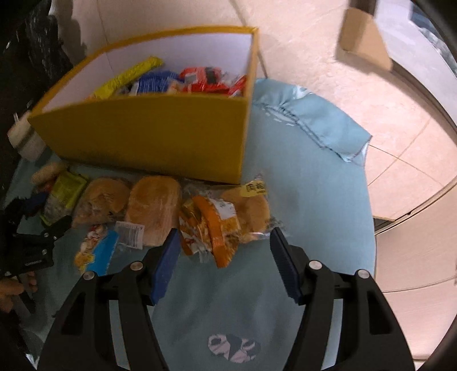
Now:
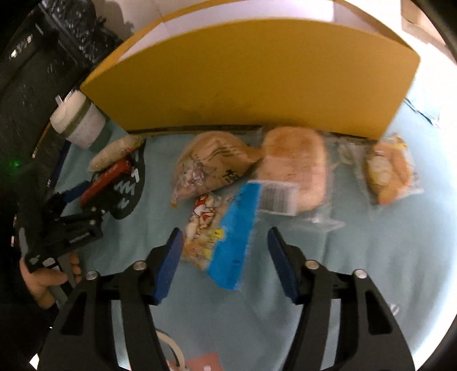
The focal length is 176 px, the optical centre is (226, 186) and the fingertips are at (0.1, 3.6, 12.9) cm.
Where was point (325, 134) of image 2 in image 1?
[183, 179]
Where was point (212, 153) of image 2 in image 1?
[98, 197]
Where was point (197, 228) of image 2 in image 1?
[86, 248]
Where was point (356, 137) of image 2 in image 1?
[212, 181]
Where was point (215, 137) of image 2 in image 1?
[100, 185]
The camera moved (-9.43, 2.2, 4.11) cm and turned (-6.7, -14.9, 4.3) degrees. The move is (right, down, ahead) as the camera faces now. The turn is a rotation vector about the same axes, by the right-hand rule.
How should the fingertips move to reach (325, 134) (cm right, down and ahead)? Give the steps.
Match in image 1: (183, 179)
Lens distortion: too large to triangulate
Estimated depth ~ 14.5 cm
Right of the camera ~ 9.5 cm
Down from the camera ~ -5.0 cm
Offset = (right, down, depth) - fingertips = (9.5, -5.0, 14.5) - (0.1, 3.6, 12.9) = (9.4, -8.6, 1.6) cm
If I closed now, would that point be between the fingertips? no
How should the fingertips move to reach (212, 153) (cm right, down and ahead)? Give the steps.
Match in image 1: (98, 197)
Lens distortion: too large to triangulate
Estimated depth ~ 13.8 cm
Right of the camera = (x - centre x) * depth / focal length = (212 - 226) * 13.8 / 176 = -1.1 cm
Down from the camera = (y - centre y) * depth / focal length = (153 - 186) * 13.8 / 176 = -2.6 cm
Offset = (right, down, depth) - fingertips = (-1.1, -2.6, 13.8) - (0.1, 3.6, 12.9) = (-1.2, -6.2, 0.9) cm
If I closed now, would that point be between the fingertips? no
